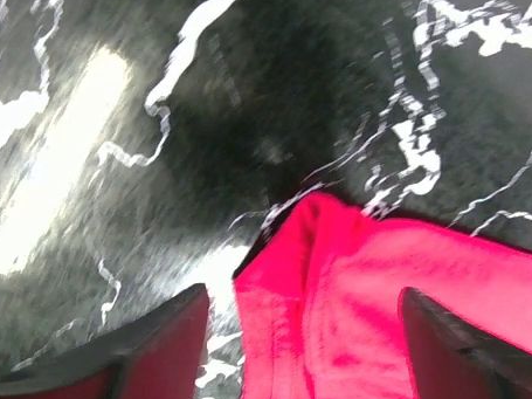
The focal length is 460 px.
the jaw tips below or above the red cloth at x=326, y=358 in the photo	Above.
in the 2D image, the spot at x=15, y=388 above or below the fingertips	Below.
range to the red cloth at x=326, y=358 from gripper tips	5.3cm.
